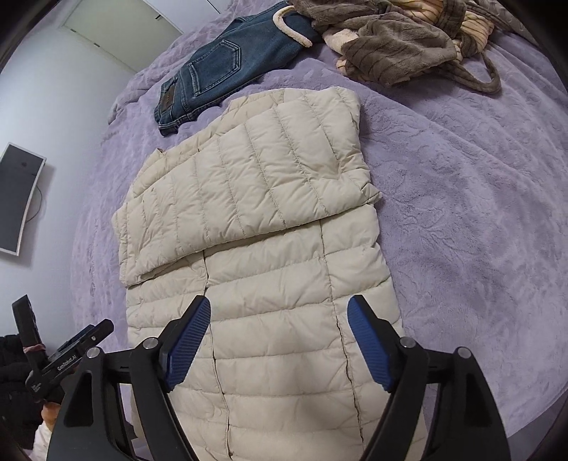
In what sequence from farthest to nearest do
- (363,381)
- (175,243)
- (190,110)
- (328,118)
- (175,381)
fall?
1. (190,110)
2. (175,243)
3. (328,118)
4. (363,381)
5. (175,381)

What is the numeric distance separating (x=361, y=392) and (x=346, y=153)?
0.731 ft

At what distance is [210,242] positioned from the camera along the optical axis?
8.91 inches

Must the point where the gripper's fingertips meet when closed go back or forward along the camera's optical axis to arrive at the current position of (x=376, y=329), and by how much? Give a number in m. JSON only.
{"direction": "back", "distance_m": 0.052}

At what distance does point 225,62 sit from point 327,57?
0.688 ft

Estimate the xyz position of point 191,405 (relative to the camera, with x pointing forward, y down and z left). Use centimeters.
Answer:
(19.6, 20.3, 10.7)

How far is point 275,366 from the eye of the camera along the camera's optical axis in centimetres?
17.6

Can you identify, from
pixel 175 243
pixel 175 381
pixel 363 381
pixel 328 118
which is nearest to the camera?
pixel 175 381

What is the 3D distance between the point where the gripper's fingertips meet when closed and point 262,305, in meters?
0.074

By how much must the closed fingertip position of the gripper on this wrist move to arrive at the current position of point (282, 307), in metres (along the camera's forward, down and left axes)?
(0.060, 0.024, -0.002)

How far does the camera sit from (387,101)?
210mm

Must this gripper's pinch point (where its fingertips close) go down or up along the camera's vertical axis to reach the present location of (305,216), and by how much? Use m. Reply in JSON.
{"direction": "up", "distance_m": 0.059}

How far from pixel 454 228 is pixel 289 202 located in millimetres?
163

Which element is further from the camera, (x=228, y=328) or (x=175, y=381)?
(x=228, y=328)

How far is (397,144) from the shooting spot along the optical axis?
0.650ft

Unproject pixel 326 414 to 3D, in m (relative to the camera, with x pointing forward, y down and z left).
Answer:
(0.143, 0.152, -0.042)

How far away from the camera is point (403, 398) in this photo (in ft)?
0.139

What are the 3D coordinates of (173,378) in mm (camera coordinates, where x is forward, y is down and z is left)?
(61, 50, 38)

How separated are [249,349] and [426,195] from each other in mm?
229

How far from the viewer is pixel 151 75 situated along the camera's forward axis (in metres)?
0.602

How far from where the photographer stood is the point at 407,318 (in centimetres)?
16.1

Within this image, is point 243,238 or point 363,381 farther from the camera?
point 243,238

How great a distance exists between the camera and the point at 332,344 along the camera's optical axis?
0.541 feet

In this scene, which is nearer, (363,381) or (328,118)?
(363,381)

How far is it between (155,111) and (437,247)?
683 millimetres

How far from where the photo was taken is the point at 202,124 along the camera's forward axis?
1.176ft

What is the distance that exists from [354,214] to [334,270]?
5.3 cm
